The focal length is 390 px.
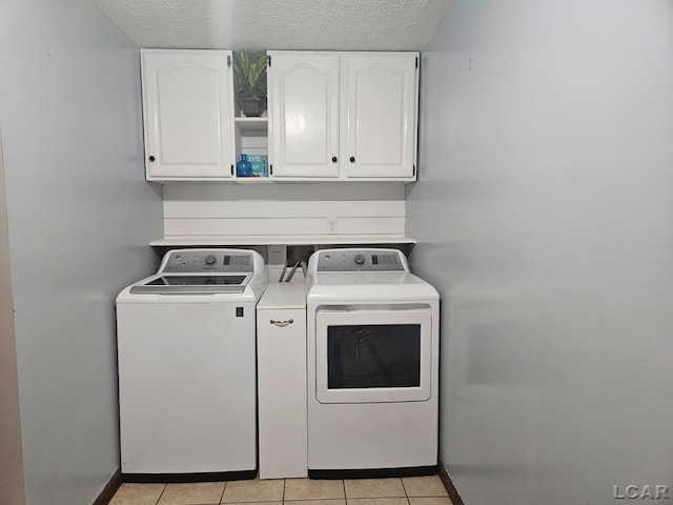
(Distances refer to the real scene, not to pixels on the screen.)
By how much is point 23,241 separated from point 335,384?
1386 mm

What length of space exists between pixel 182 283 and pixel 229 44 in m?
1.36

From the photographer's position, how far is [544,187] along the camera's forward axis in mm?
1068

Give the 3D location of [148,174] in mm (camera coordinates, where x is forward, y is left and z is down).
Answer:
(2273, 1092, -456)

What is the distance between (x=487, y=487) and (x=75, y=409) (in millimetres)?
1627

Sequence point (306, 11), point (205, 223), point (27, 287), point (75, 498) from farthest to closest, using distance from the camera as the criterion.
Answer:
point (205, 223), point (306, 11), point (75, 498), point (27, 287)

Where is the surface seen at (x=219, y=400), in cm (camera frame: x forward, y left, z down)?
(190, 57, 72)

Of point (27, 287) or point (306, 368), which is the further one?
point (306, 368)

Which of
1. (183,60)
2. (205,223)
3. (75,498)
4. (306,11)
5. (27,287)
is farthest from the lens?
(205,223)

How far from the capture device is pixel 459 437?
68.3 inches

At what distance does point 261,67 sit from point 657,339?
224cm

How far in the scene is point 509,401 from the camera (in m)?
1.28

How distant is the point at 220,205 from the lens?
266cm

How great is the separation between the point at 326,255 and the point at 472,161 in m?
1.15

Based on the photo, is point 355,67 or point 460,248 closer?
point 460,248

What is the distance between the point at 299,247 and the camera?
2.70 metres

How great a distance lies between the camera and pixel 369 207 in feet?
8.91

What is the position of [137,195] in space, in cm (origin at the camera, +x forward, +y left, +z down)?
(219, 111, -32)

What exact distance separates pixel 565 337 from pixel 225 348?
4.78 ft

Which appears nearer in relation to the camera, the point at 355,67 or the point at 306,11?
the point at 306,11

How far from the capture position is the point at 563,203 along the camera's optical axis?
99 cm

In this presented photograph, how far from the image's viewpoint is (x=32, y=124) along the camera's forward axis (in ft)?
4.36

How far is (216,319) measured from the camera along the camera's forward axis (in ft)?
6.19
